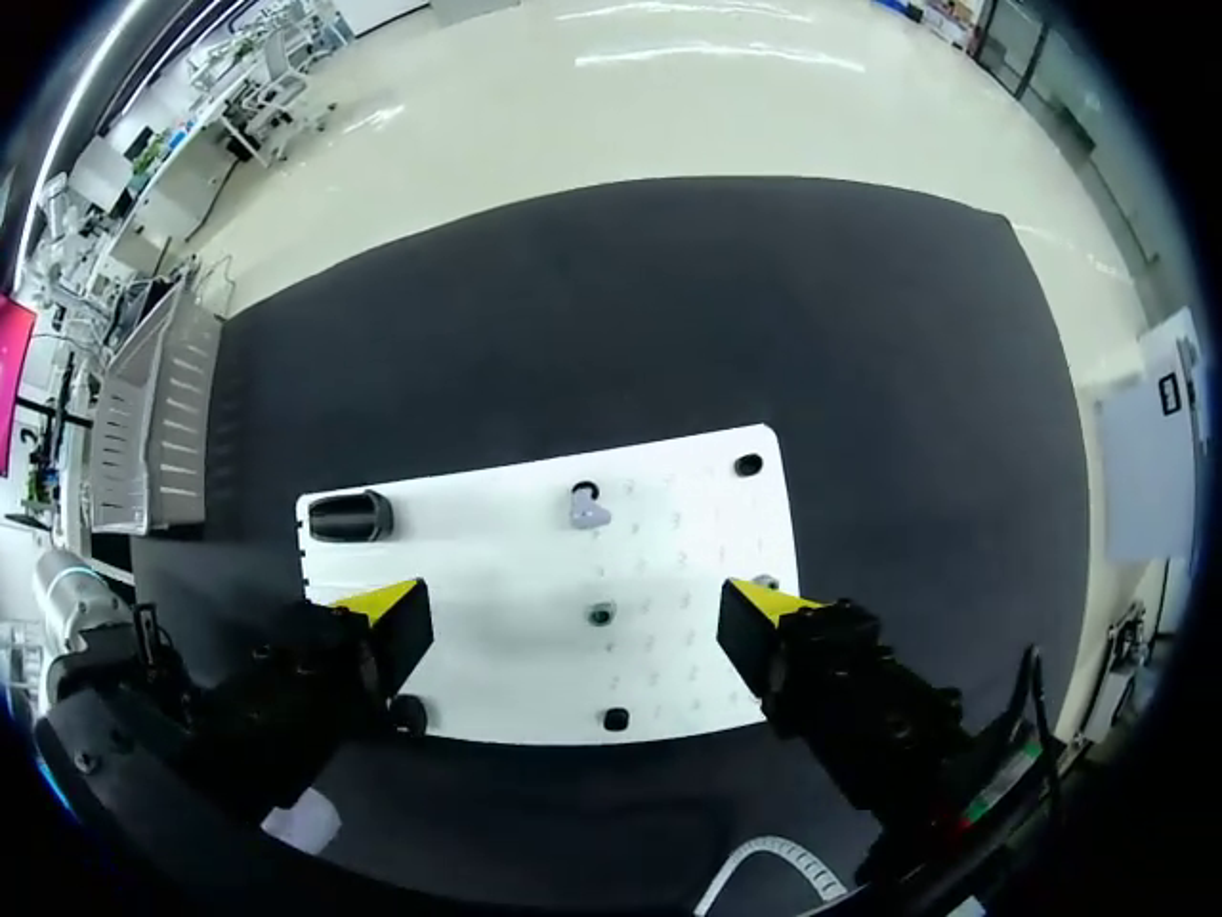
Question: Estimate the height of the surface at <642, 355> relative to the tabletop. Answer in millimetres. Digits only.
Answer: 0

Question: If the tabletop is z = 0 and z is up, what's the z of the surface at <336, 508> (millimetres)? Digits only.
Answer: 29

